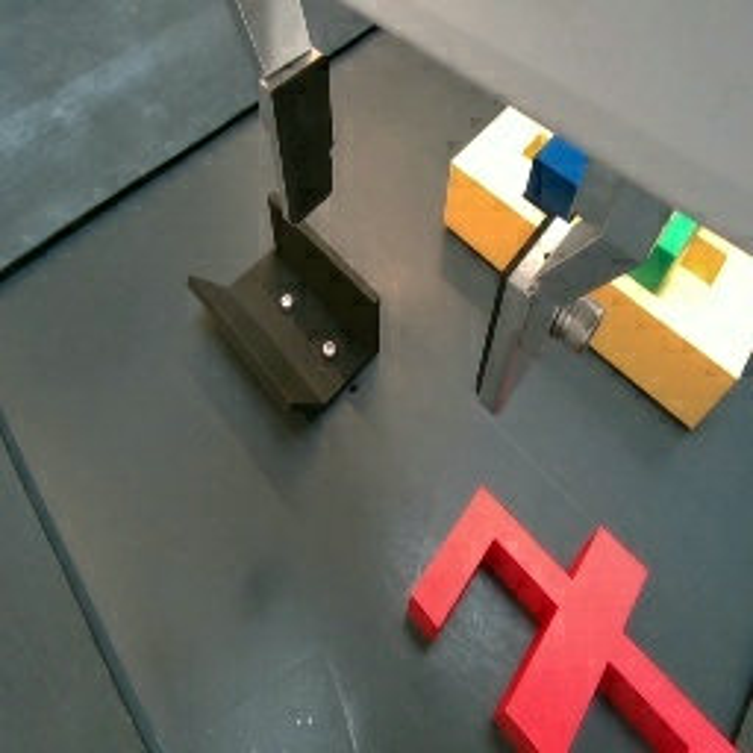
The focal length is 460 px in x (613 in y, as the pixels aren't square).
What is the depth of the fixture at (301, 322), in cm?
36.5
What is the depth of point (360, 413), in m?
0.335
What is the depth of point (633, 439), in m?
0.327
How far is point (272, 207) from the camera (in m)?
0.365
